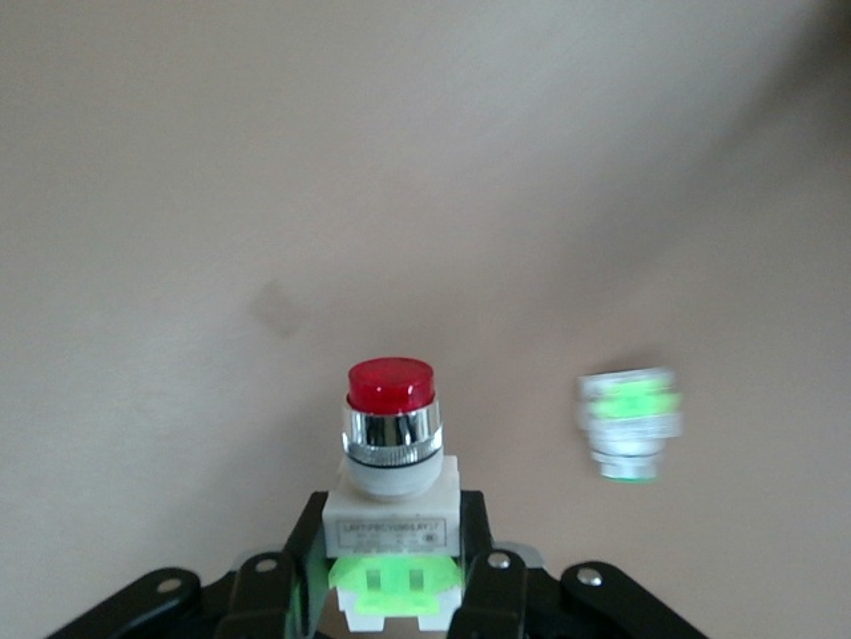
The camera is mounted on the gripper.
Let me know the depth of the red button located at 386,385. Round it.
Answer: 14 centimetres
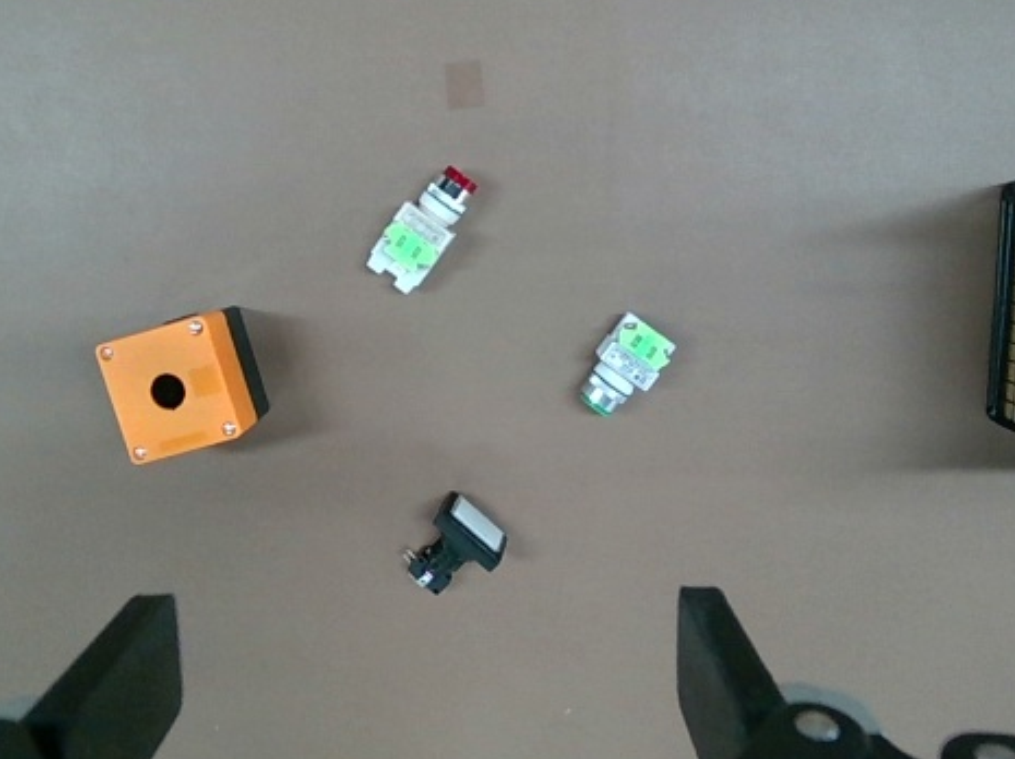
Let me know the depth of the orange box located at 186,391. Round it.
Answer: 49 centimetres
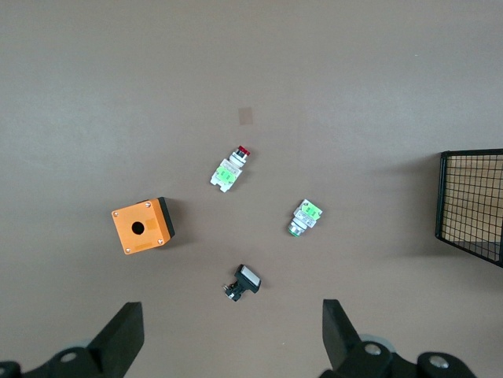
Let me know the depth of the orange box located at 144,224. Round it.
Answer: 49 centimetres
